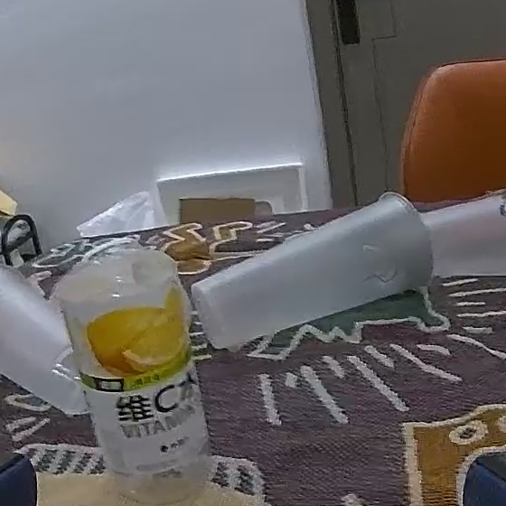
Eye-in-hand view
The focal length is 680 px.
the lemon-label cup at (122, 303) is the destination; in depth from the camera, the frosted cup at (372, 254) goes closer
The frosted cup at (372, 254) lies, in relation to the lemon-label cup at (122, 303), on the right side of it in the image.
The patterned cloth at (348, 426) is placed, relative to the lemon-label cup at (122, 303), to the right in this shot.
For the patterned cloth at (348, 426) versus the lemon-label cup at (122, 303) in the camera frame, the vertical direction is down.
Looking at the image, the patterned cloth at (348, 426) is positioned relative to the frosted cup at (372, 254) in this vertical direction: down.
